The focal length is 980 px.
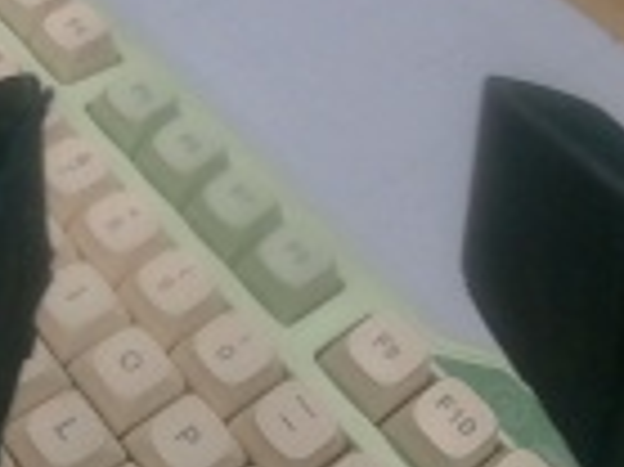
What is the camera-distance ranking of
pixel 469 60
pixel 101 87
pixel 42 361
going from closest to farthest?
1. pixel 42 361
2. pixel 101 87
3. pixel 469 60

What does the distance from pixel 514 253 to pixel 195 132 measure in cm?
14.4

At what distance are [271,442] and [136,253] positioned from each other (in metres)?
0.050

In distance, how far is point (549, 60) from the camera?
1.230ft

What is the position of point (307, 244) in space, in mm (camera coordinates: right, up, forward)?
(-2, -2, 223)

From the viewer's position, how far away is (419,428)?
0.204 metres

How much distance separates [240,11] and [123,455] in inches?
7.58

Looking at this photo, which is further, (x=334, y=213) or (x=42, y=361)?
(x=334, y=213)

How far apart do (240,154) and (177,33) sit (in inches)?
3.81

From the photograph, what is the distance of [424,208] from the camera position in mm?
301

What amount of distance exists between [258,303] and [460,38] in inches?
7.29

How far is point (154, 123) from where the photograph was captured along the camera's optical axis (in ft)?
0.771

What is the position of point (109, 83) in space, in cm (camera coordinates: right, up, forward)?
(-5.1, 3.8, 23.8)

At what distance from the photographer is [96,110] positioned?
0.238m

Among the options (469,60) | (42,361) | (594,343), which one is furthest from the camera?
(469,60)

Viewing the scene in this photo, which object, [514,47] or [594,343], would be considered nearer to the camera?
[594,343]

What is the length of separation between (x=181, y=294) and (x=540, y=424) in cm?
8.1

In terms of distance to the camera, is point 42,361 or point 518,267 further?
point 42,361

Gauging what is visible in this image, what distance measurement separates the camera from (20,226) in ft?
0.278

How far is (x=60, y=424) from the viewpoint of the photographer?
0.184 metres

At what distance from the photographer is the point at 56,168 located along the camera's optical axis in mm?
219

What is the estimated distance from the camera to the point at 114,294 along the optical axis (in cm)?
20.6

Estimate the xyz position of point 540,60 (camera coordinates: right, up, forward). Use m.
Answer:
(0.084, 0.065, 0.373)
